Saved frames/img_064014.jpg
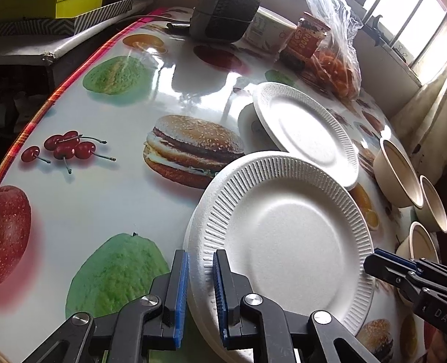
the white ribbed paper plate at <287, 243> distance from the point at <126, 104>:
7.7 in
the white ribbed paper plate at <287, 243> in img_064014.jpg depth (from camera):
6.4 in
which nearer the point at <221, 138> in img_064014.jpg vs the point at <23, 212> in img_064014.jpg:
the point at <23, 212> in img_064014.jpg
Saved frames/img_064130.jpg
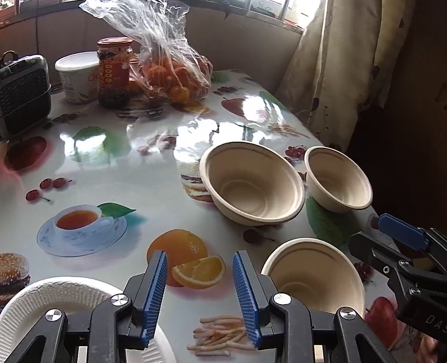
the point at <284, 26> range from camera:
25.3 in
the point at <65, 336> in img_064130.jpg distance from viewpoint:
2.0 in
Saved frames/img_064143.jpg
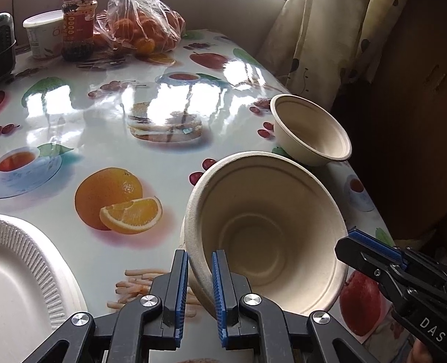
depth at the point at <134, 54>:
14.3 in
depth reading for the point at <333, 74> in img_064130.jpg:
20.7 in
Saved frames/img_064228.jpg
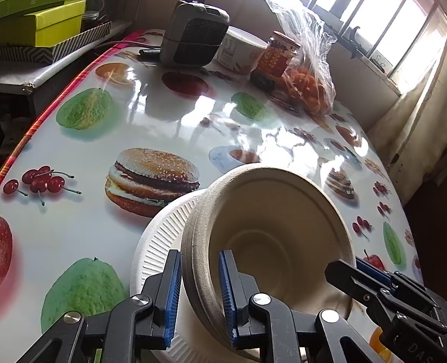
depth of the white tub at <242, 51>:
17.1 in
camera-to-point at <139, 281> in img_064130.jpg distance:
3.4 in
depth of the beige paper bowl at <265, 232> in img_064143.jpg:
7.6 in
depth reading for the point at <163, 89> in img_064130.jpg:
16.2 in
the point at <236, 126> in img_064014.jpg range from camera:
9.4 in
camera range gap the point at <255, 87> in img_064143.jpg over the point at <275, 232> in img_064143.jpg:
8.0 in
